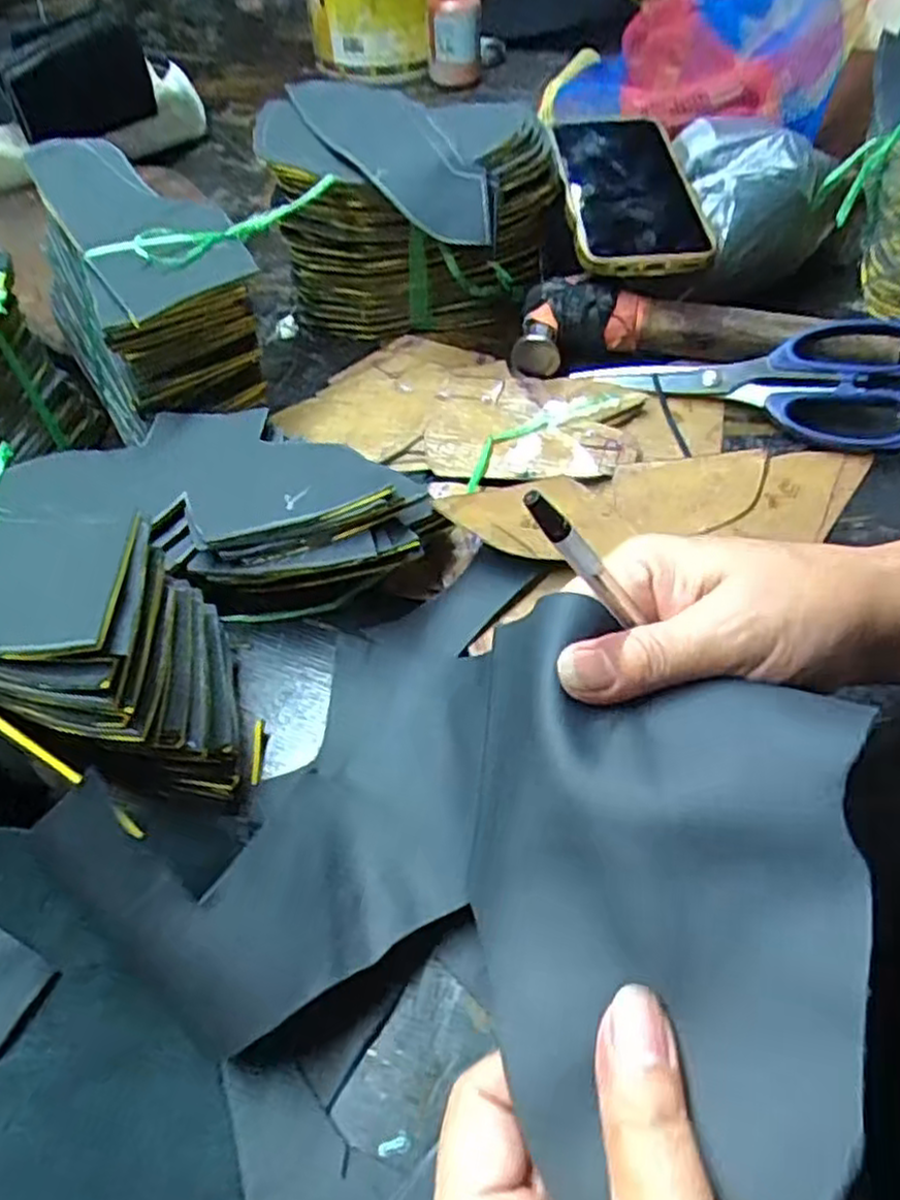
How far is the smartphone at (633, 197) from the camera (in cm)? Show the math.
Opposite edges: (550, 128), (709, 263)
Real span across the view ≈ 13.7 cm
Span in pixels = √((709 − 550)² + (263 − 128)²) = 209 px
Focal length ≈ 770 px
Distance = focal length × real span / span in pixels = 770 × 13.7 / 209 = 50.5 cm
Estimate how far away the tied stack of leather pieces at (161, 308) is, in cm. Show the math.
Opposite edges: (85, 140), (138, 443)
Real span across the view ≈ 17.2 cm
Span in pixels = √((138 − 85)² + (443 − 140)²) = 308 px
Distance = focal length × real span / span in pixels = 770 × 17.2 / 308 = 43.0 cm
